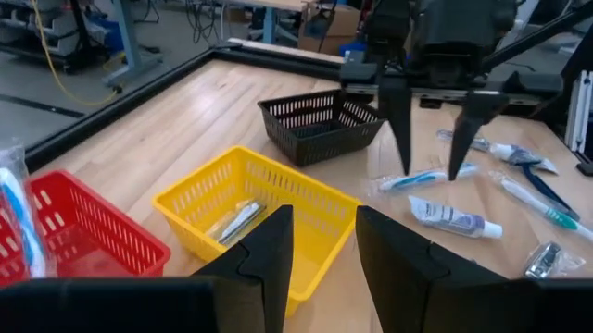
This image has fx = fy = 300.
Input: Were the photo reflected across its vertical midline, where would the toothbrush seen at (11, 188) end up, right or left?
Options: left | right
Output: right
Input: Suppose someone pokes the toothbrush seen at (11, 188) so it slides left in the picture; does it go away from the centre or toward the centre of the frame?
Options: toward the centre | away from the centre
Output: away from the centre
